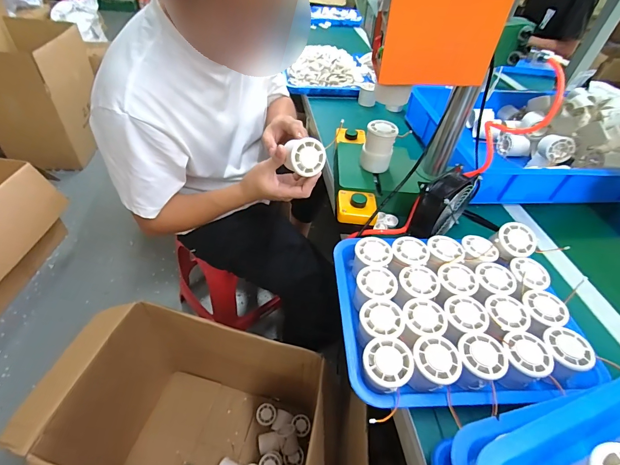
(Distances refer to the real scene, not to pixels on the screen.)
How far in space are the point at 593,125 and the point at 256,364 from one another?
1.067 m

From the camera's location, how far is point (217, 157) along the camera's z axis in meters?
0.684

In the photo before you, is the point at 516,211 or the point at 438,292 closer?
the point at 438,292

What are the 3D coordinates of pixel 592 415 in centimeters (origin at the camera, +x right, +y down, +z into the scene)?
(23.1, 14.9, 27.1)

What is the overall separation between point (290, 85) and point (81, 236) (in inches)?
45.52

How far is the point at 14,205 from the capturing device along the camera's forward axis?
45.46 inches

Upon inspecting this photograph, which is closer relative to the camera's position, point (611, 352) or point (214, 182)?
point (611, 352)

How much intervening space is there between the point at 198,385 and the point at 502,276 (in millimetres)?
952

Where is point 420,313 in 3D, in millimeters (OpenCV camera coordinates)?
(146, 107, 437)

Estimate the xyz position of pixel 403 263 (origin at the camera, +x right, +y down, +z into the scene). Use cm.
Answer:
(14.0, 4.7, 49.4)

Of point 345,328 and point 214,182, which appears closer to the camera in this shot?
point 345,328

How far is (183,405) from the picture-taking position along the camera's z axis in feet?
3.325

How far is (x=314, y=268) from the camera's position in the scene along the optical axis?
776mm

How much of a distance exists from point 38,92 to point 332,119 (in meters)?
1.579

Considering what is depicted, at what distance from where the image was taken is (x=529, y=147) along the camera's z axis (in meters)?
0.809

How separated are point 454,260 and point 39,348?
53.59 inches

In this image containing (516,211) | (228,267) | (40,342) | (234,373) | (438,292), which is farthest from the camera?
(40,342)

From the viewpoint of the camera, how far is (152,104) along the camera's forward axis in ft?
1.730

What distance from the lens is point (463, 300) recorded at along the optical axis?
0.454 meters

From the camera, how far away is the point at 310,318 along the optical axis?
833mm

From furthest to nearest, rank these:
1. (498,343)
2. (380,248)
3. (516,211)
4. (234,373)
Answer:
(234,373) > (516,211) > (380,248) > (498,343)

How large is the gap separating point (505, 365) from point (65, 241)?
5.564 ft

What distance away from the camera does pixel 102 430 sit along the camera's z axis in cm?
90.0
